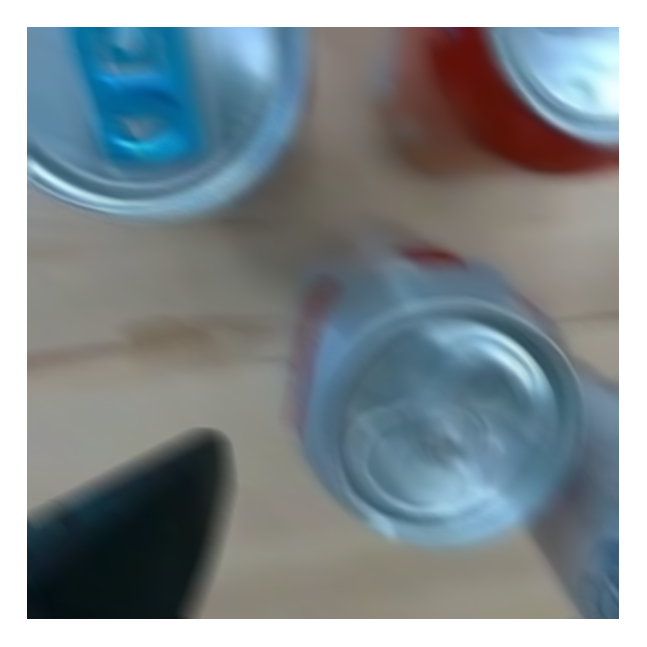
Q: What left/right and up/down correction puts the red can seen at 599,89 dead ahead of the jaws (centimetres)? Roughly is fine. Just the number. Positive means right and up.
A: [3, 6]
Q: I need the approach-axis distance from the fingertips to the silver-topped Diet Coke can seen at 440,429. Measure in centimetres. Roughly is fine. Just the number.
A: 1
